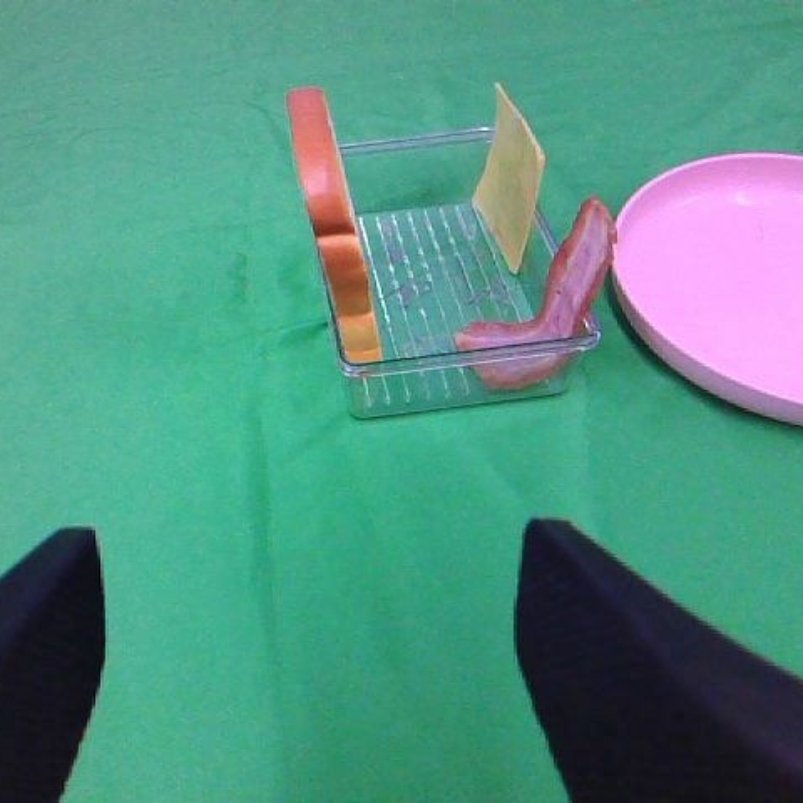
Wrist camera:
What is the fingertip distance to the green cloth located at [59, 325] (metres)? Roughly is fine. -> around 0.41 m
